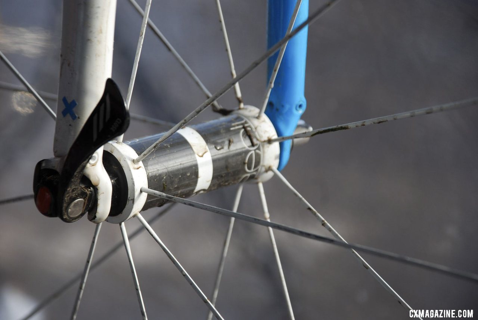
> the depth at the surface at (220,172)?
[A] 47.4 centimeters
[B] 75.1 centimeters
A
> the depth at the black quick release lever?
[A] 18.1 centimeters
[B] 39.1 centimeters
B
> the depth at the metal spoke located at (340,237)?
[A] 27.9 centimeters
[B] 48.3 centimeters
B
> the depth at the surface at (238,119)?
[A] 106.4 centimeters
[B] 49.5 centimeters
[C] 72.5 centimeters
B
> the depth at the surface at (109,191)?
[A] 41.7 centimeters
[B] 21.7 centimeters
A
